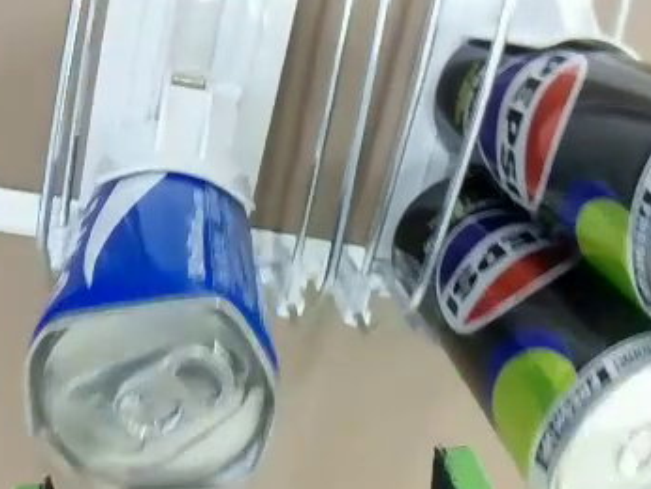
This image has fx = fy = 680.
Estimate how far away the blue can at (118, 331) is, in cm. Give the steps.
Actual size ≈ 4.4 cm
Opposite edges: (34, 331), (268, 331)
Size in pixels = 268 - 34 = 234 px
Depth = focal length × actual size / size in pixels = 680 × 4.4 / 234 = 12.8 cm
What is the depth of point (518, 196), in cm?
18.2
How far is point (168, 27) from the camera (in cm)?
22.8
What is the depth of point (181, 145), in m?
0.206
